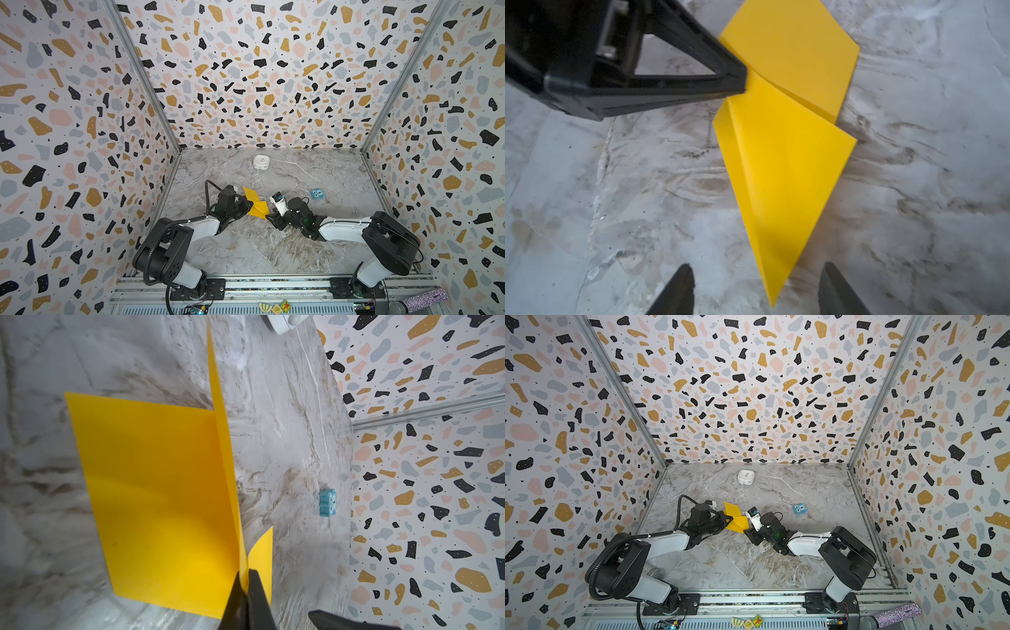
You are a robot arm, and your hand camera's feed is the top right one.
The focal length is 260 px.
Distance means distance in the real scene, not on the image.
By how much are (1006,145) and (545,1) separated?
0.247m

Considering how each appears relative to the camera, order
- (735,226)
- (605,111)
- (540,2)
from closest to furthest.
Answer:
(540,2), (605,111), (735,226)

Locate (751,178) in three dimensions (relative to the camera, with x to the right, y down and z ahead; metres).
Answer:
(-0.004, 0.010, 0.140)

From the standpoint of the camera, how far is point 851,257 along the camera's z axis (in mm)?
161

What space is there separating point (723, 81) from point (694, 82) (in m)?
0.016

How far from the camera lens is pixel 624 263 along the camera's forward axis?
187 mm

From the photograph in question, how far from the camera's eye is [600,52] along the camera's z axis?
103mm

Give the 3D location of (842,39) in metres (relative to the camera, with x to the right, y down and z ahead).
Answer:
(0.071, -0.093, 0.210)

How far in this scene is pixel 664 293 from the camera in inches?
3.23

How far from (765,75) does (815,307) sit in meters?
0.130

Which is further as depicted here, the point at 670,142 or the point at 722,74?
the point at 670,142

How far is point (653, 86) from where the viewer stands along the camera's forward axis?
0.394 feet

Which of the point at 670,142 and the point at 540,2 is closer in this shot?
the point at 540,2

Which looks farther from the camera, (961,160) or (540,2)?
(961,160)

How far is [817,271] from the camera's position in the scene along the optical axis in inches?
6.36

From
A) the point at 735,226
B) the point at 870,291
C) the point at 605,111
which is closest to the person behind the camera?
the point at 605,111

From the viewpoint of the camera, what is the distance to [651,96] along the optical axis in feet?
0.391

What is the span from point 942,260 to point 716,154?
0.156 m

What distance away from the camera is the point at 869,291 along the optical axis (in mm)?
153

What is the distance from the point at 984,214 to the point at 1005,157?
0.040 m

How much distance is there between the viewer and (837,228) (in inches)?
6.63

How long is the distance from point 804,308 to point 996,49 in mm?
226

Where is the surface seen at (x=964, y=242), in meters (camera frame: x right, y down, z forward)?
(0.117, 0.044, 0.152)
